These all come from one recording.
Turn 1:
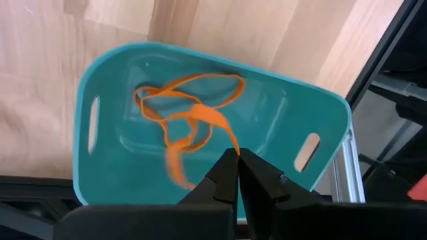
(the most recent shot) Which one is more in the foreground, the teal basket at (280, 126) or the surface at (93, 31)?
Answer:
The surface at (93, 31)
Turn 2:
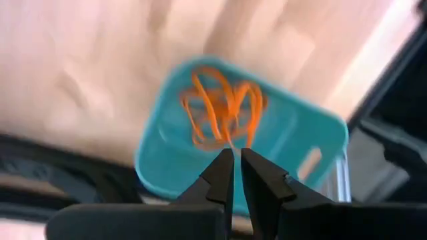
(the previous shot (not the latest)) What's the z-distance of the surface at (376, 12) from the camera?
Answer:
169 millimeters
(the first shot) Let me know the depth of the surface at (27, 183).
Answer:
162 millimeters
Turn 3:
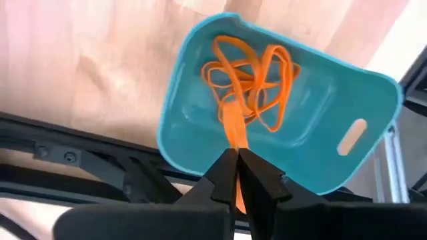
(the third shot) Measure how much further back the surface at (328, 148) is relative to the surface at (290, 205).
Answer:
138 millimeters
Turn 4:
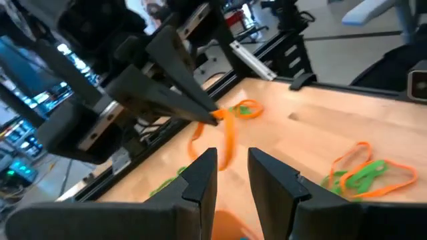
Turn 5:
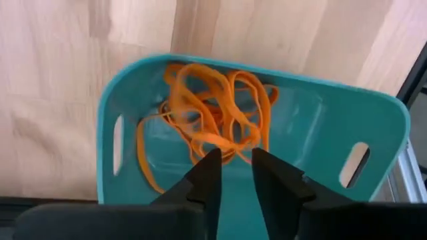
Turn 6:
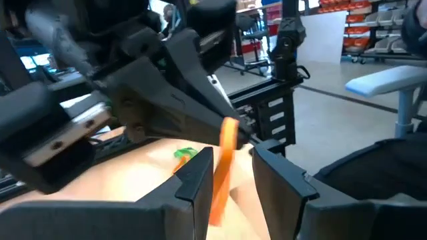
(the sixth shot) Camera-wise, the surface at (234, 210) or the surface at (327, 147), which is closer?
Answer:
The surface at (234, 210)
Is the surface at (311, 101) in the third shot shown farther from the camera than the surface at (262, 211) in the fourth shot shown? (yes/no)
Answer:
Yes
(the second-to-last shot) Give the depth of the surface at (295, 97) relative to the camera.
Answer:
160 millimeters
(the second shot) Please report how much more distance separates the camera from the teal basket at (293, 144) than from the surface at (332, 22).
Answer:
30 millimeters
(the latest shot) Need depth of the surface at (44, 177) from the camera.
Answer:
118 millimeters
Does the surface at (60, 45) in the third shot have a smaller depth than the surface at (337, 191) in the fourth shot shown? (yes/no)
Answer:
Yes
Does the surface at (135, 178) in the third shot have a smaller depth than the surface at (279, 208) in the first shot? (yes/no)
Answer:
No
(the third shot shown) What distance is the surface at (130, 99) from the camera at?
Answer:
186 millimeters
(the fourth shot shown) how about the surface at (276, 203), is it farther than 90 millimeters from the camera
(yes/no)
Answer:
No
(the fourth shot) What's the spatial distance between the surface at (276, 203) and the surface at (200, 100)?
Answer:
99 millimeters
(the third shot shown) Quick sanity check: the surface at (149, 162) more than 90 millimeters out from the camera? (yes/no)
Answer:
Yes
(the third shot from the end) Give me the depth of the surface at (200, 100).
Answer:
157 millimeters
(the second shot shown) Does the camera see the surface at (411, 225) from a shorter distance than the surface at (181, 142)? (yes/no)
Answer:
Yes
